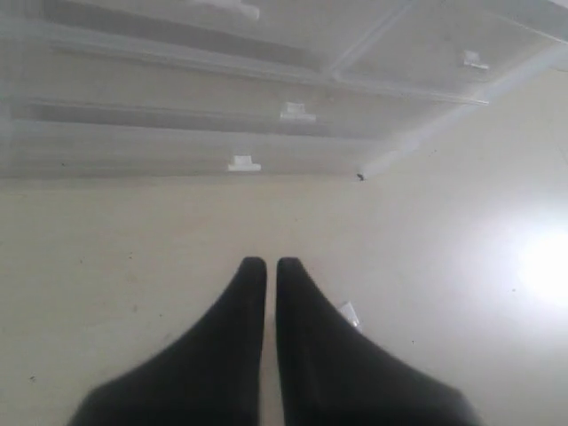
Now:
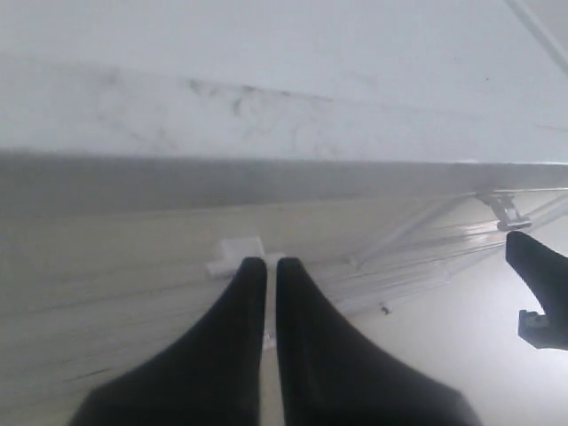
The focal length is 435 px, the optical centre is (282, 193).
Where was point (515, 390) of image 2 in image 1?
[467, 262]
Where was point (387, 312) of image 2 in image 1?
[362, 179]
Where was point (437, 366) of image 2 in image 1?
[399, 230]
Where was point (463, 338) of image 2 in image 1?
[428, 214]
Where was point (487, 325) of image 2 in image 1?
[453, 209]
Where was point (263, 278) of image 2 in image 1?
on the gripper
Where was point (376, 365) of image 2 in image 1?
on the gripper
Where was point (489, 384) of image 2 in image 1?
[444, 253]
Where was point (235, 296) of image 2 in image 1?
on the gripper
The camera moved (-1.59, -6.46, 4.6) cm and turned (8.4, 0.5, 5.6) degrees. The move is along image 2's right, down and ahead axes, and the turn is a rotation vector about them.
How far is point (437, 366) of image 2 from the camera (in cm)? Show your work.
In image 1: (399, 230)
Lens distortion: small
With the camera's turn undone = (399, 230) rotated by (-8.4, -0.5, -5.6) degrees = (404, 283)
Disparity in y = 283 - 366 = -83 px
Pixels from centre = 283 - 193 = 90 px
Depth = (focal length * move down - pixels from centre * move ahead) / disparity = (435 * (-6.46) - 90 * 4.6) / (-83) = (-2810.1 - 414) / (-83) = -3224.1 / (-83) = 38.8 cm
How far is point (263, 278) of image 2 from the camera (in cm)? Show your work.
In image 1: it moves with the camera, so can't triangulate
Estimated depth: about 10.3 cm
